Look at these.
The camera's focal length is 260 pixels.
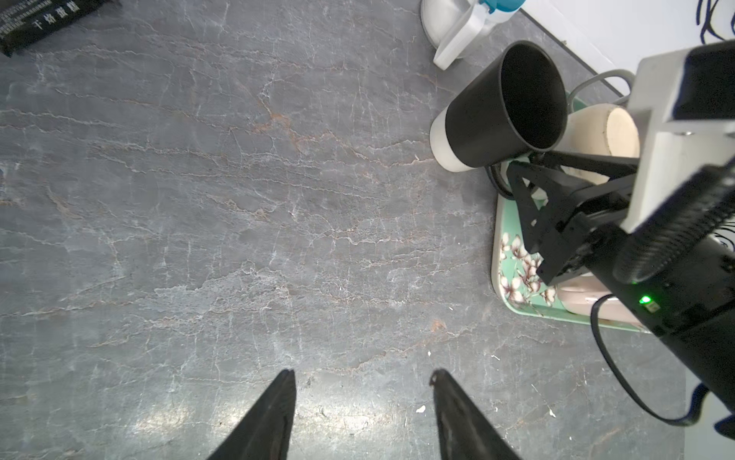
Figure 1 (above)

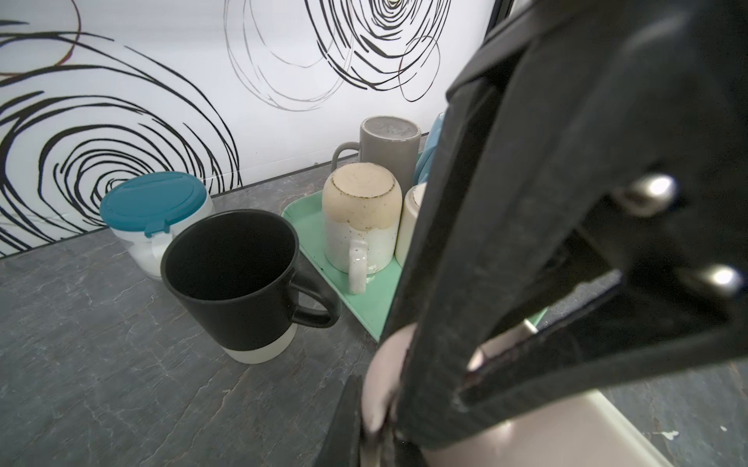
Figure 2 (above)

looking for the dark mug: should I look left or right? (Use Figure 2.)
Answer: left
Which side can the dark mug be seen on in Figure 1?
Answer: right
